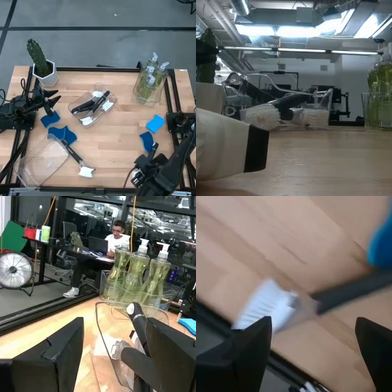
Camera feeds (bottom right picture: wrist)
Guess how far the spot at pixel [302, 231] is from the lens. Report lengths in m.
0.227 m or so.
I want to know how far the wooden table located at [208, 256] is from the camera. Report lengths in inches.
8.7 in.
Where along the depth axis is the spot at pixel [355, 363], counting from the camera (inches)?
Looks like 10.7 in.
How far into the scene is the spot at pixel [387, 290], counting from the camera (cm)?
Roughly 25.0 cm.
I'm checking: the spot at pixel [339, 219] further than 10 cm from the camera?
yep
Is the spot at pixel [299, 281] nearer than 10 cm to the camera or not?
nope
